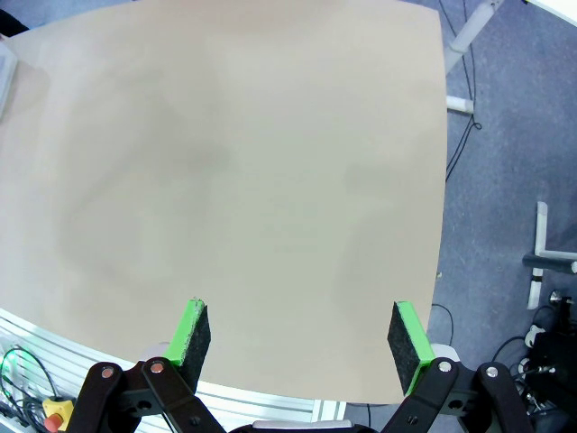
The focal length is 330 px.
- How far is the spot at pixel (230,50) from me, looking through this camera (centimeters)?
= 42.5
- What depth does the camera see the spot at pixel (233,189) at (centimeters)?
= 42.0
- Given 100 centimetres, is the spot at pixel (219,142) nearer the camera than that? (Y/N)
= Y
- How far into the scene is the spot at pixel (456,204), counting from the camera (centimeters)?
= 126.1
